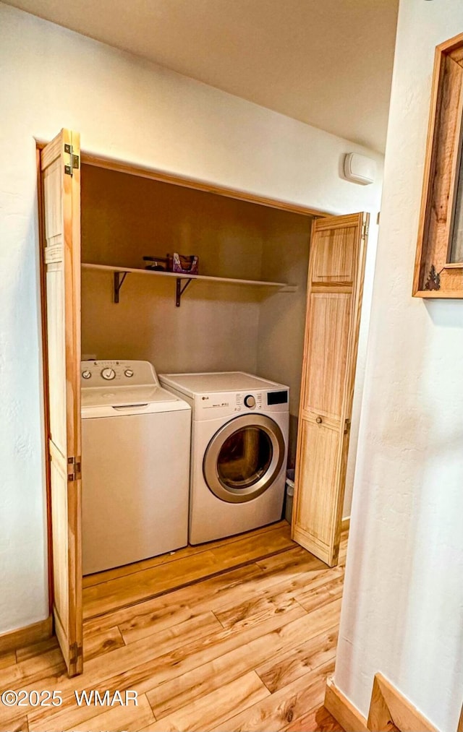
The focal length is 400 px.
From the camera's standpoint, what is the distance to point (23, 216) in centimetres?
151

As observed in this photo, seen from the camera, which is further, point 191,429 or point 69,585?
point 191,429

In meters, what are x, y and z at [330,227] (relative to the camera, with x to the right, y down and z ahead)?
(0.55, -0.77, 2.25)

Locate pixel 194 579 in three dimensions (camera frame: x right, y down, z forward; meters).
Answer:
(-0.20, 1.16, 2.17)

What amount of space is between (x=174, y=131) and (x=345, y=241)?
1.02m

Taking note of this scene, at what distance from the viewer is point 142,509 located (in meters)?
2.22

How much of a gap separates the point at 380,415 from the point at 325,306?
1165 mm

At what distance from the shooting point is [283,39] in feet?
4.81

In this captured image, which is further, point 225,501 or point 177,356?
point 177,356

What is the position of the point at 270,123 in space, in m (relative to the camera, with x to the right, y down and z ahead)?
(0.20, -1.21, 2.00)

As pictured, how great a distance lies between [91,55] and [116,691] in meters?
2.42

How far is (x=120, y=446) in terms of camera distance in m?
2.10

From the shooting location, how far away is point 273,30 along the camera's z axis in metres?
1.42

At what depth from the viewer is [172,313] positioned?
2.91 m

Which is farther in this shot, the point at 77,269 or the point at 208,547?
the point at 208,547

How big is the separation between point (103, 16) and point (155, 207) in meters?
1.35

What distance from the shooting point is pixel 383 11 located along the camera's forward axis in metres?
1.31

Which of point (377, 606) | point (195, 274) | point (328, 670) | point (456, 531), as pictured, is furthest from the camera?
point (195, 274)

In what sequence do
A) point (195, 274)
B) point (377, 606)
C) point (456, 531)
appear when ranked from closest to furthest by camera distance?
point (456, 531) < point (377, 606) < point (195, 274)

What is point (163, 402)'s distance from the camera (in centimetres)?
228

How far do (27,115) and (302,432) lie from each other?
6.73 feet

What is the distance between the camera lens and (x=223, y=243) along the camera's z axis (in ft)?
10.1

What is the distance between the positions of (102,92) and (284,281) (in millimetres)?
1772
